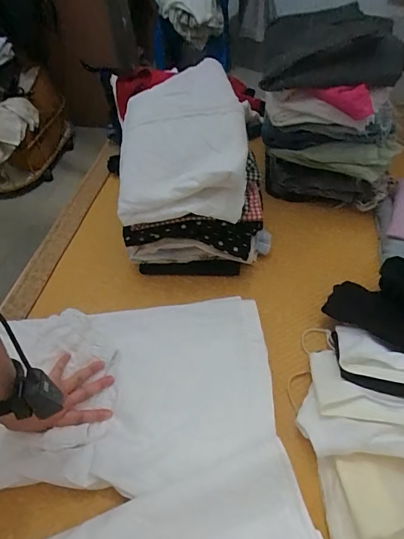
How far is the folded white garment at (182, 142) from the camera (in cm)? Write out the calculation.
Edge pixels: (206, 58), (205, 217)
Real size ≈ 26.7 cm
Size in pixels = √((206 - 205)² + (217 - 58)²) = 159 px
Focal length ≈ 390 px
Distance from the camera = focal length × real size / size in pixels = 390 × 26.7 / 159 = 65.5 cm
